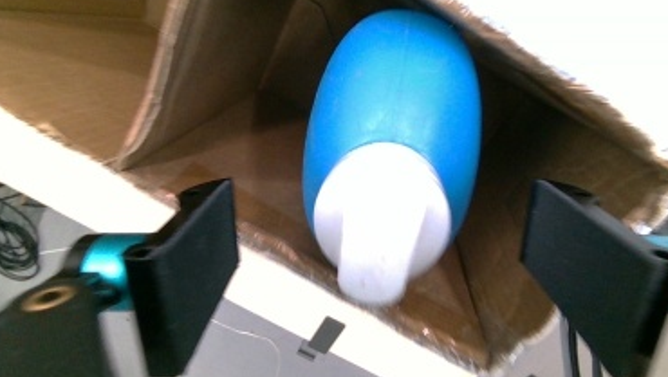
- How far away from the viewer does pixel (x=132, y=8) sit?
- 26.7 cm
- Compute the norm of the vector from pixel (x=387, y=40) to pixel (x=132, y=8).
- 22.6 cm
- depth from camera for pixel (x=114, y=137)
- 15.1 cm
